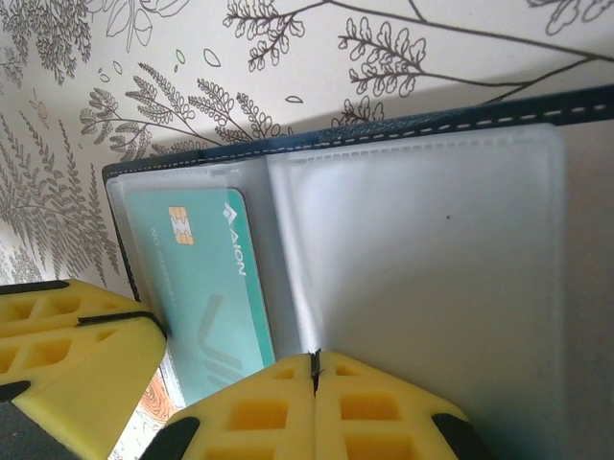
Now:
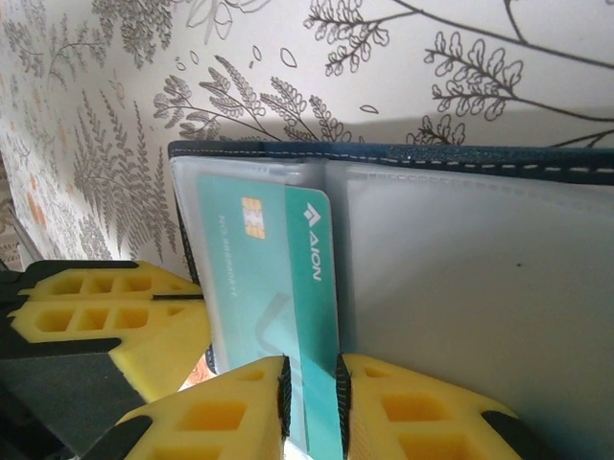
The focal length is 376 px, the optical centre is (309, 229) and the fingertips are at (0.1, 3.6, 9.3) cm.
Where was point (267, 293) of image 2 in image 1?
[202, 298]
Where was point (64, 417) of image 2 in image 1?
out of view
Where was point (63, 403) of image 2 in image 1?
out of view
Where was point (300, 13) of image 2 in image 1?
[219, 13]
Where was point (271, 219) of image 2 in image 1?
[196, 224]
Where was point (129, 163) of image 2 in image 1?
[60, 186]
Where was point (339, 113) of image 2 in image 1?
[266, 107]
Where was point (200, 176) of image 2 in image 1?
[131, 194]
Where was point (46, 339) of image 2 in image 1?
out of view
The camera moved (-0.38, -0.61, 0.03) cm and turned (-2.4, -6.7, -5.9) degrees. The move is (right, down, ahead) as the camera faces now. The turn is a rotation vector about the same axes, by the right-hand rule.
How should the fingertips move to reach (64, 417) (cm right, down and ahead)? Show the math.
Same point in image 1: out of view, so can't triangulate
Estimated depth ≈ 12.0 cm
Right of the camera = (x - centre x) * depth / focal length = (64 - 309) * 12.0 / 376 = -7.8 cm
Down from the camera = (y - centre y) * depth / focal length = (417 - 229) * 12.0 / 376 = 6.0 cm
Offset = (right, down, depth) - fingertips = (-7.8, 6.0, 12.0) - (0.1, 3.6, 9.3) = (-7.9, 2.4, 2.7) cm
Would closing now pinch that exact spot? no
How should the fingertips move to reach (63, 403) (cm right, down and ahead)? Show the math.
Same point in image 1: out of view, so can't triangulate
Estimated depth ≈ 11.8 cm
Right of the camera ≈ -7.8 cm
Down from the camera ≈ 5.6 cm
Offset = (right, down, depth) - fingertips = (-7.8, 5.6, 11.8) - (0.1, 3.6, 9.3) = (-7.9, 2.0, 2.5) cm
Would closing now pinch that exact spot? no
